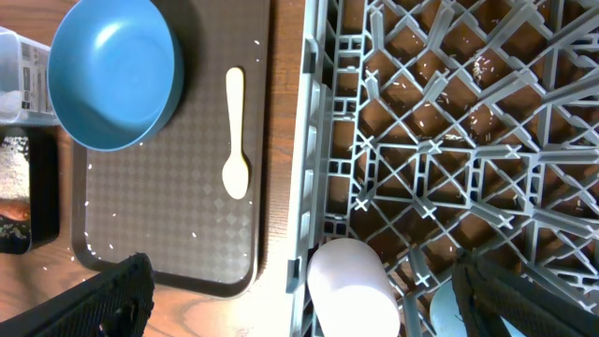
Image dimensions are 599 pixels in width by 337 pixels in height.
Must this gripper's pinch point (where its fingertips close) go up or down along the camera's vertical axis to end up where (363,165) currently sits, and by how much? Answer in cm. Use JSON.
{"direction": "up", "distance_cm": 3.7}

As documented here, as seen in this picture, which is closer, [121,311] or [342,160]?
[121,311]

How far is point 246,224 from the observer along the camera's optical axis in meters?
0.378

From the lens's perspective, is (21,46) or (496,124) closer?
(496,124)

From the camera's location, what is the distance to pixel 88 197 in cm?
44.9

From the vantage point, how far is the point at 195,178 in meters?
0.397

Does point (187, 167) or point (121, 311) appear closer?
point (121, 311)

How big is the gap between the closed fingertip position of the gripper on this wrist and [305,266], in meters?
0.207

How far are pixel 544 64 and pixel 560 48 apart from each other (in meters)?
0.016

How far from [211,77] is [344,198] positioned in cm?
22.7

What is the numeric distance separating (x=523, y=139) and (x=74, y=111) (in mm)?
536

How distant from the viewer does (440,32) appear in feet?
0.929

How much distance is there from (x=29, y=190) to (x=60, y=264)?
0.419 feet

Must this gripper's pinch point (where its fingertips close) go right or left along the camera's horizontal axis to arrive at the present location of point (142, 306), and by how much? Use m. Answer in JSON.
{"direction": "left", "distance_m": 0.046}

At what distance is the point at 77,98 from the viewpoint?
16.53 inches

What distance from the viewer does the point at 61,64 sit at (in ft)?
1.348

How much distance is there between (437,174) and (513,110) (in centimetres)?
9.2

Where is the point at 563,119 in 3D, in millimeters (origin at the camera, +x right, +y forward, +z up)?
(245, 275, 44)

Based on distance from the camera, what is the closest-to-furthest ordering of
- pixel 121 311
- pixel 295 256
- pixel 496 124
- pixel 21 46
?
pixel 121 311, pixel 295 256, pixel 496 124, pixel 21 46

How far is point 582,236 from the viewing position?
10.37 inches

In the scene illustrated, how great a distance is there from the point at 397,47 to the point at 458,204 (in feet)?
0.572

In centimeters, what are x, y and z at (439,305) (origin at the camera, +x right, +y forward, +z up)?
(13.6, 28.8, -13.2)

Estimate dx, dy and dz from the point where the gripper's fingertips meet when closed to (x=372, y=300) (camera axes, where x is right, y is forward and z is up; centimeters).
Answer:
(5.4, 12.1, -6.1)

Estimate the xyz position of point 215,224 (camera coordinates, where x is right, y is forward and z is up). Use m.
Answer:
(-0.104, 0.390, -0.073)

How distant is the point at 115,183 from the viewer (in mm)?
434

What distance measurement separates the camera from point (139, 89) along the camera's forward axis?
41.9 centimetres

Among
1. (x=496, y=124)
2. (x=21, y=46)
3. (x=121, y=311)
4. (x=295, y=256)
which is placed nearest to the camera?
(x=121, y=311)
